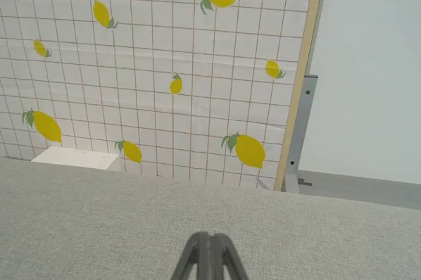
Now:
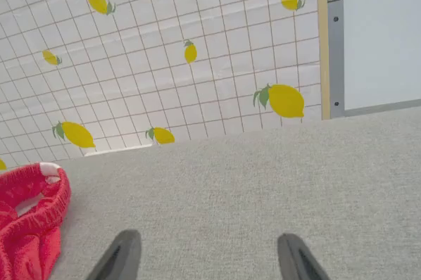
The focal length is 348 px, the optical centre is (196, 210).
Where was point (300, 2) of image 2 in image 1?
[281, 73]
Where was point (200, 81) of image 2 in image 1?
[178, 112]
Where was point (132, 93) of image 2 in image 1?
[111, 104]
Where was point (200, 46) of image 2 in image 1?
[186, 82]
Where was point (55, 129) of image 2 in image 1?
[25, 115]
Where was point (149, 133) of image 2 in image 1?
[119, 144]
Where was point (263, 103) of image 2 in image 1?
[230, 147]
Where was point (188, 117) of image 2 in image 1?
[159, 141]
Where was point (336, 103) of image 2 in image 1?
[292, 162]
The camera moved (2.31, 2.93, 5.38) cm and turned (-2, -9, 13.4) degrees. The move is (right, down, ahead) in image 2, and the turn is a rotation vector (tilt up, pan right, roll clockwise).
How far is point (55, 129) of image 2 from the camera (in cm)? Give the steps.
Same point in image 1: (25, 115)
Lens distortion: small
With the camera's turn undone = (25, 115) rotated by (2, 9, -13.4) degrees = (70, 142)
Disparity in x = 70 − 55 = 15 px
Pixels from centre = 70 − 196 = -126 px
Depth = (focal length × move right − pixels from centre × move ahead) ÷ disparity = (348 × 2.31 − (-126) × 5.38) ÷ 15 = (803.88 − (-677.88)) ÷ 15 = 1481.76 ÷ 15 = 98.8 cm
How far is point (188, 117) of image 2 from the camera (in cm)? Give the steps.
Same point in image 1: (159, 141)
Lens distortion: small
With the camera's turn undone = (159, 141) rotated by (2, 9, -13.4) degrees = (197, 133)
Disparity in y = 133 − 117 = 16 px
Pixels from centre = 133 − 210 = -77 px
Depth = (focal length × move down − pixels from centre × move ahead) ÷ disparity = (348 × 2.93 − (-77) × 5.38) ÷ 16 = (1019.64 − (-414.26)) ÷ 16 = 1433.9 ÷ 16 = 89.6 cm
